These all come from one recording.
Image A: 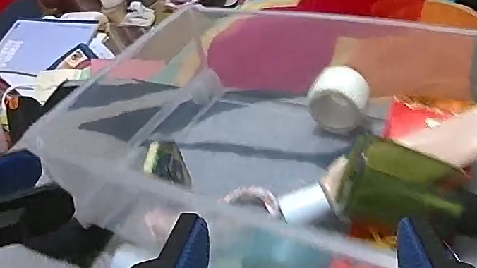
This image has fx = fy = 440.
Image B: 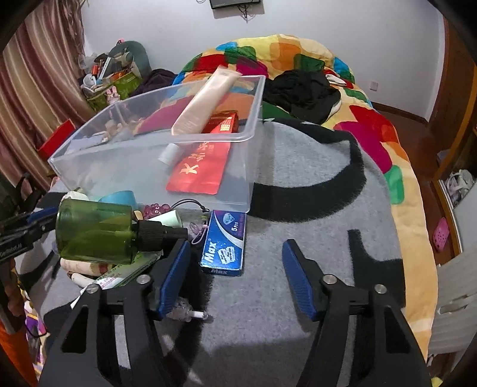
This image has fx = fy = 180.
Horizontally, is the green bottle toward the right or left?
Left

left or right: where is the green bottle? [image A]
Right

